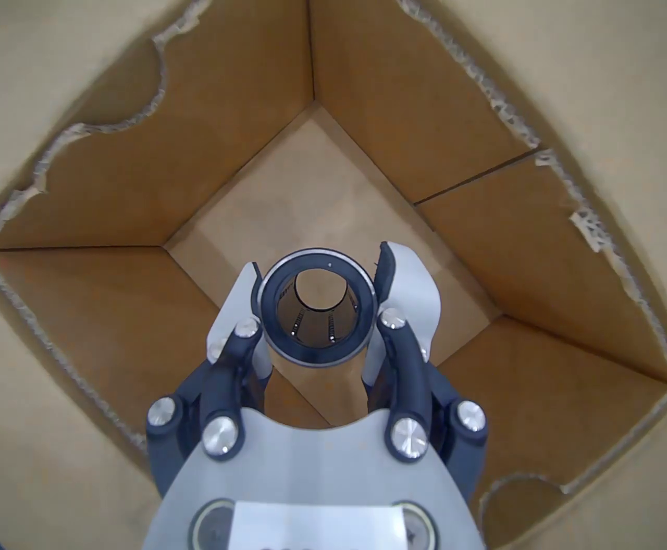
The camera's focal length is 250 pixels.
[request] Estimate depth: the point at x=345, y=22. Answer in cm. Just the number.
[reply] 12.7
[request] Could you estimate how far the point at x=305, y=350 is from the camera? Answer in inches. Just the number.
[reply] 4.0
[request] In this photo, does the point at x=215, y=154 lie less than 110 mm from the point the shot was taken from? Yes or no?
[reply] No
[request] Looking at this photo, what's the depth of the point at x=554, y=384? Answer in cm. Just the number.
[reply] 15.8
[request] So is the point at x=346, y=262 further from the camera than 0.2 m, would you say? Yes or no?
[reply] No
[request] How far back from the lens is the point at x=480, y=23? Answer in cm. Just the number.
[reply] 8.5
